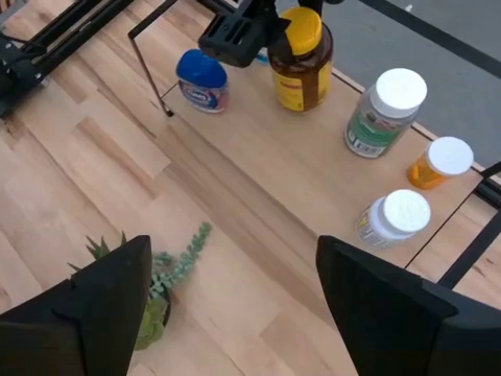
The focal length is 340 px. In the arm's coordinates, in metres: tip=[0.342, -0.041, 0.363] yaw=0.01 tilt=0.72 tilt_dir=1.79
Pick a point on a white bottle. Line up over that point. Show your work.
White bottle: at (398, 215)
Going straight down, the gripper lands at: (267, 297)
Offset right in the picture: about 0.134 m
Offset up in the picture: about 0.070 m
Picture right, in the arm's axes = (cos(yaw), sin(yaw)) = (cos(0.01), sin(0.01)) = (1.000, 0.010)
Picture up, in the arm's axes = (-sin(yaw), cos(yaw)) = (-0.010, 1.000)
Move = offset right * picture right + offset up * picture up = 0.134 * (1.000, 0.010) + 0.070 * (-0.010, 1.000) = (0.133, 0.071) m
New position = tip + move = (0.342, -0.041) + (0.133, 0.071) = (0.475, 0.030) m
Distance to move = sqrt(0.133^2 + 0.071^2) = 0.151 m
Already lined up (within 0.02 m)? 0.151 >= 0.02, so no
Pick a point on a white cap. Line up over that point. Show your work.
White cap: at (398, 95)
Going straight down, the gripper lands at: (267, 297)
Offset right in the picture: about 0.150 m
Offset up in the picture: about 0.193 m
Picture right, in the arm's axes = (cos(yaw), sin(yaw)) = (cos(0.01), sin(0.01)) = (1.000, 0.010)
Picture up, in the arm's axes = (-sin(yaw), cos(yaw)) = (-0.010, 1.000)
Move = offset right * picture right + offset up * picture up = 0.150 * (1.000, 0.010) + 0.193 * (-0.010, 1.000) = (0.148, 0.195) m
New position = tip + move = (0.342, -0.041) + (0.148, 0.195) = (0.490, 0.154) m
Distance to move = sqrt(0.148^2 + 0.195^2) = 0.245 m
Already lined up (within 0.02 m)? 0.245 >= 0.02, so no
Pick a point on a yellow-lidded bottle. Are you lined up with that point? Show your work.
Yellow-lidded bottle: at (303, 77)
Going straight down, the gripper lands at: (267, 297)
Offset right in the picture: about 0.057 m
Offset up in the picture: about 0.229 m
Picture right, in the arm's axes = (cos(yaw), sin(yaw)) = (cos(0.01), sin(0.01)) = (1.000, 0.010)
Picture up, in the arm's axes = (-sin(yaw), cos(yaw)) = (-0.010, 1.000)
Move = offset right * picture right + offset up * picture up = 0.057 * (1.000, 0.010) + 0.229 * (-0.010, 1.000) = (0.055, 0.230) m
New position = tip + move = (0.342, -0.041) + (0.055, 0.230) = (0.397, 0.189) m
Distance to move = sqrt(0.055^2 + 0.230^2) = 0.236 m
Lined up (within 0.02 m)? 0.236 >= 0.02, so no
